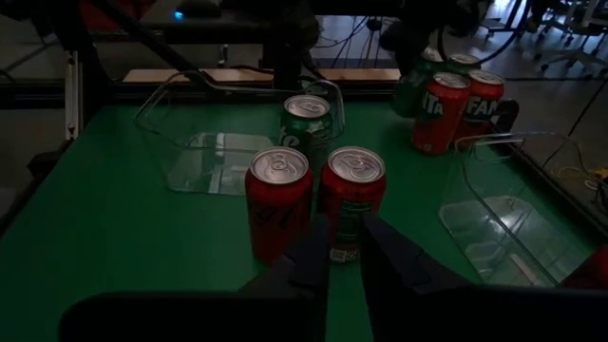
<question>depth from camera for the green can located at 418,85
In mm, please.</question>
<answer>around 493 millimetres</answer>
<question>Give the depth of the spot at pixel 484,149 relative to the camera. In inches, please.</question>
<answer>around 21.4 inches</answer>
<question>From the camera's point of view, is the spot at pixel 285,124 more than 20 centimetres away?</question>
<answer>yes</answer>
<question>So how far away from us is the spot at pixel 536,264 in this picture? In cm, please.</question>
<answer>around 35.5 centimetres</answer>
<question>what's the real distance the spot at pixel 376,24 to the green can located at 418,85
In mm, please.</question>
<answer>around 832 millimetres</answer>
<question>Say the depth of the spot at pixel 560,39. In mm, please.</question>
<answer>around 3729 millimetres</answer>
